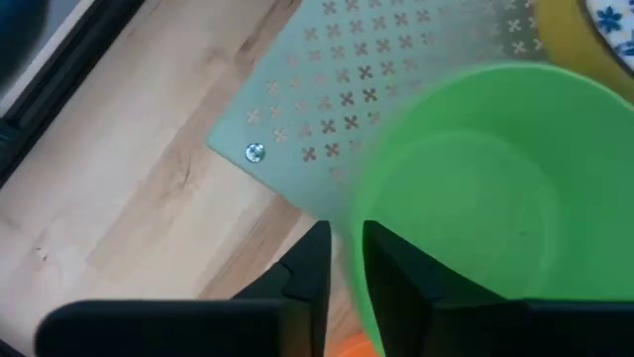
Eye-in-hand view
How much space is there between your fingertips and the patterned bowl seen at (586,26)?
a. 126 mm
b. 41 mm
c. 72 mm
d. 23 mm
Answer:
a
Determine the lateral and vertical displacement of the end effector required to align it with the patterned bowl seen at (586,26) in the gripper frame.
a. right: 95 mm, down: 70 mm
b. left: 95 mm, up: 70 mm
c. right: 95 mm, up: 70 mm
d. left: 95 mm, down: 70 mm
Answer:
c
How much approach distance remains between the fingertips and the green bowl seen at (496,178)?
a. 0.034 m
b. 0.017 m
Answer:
a
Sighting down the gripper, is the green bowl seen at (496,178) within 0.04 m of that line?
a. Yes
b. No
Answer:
b
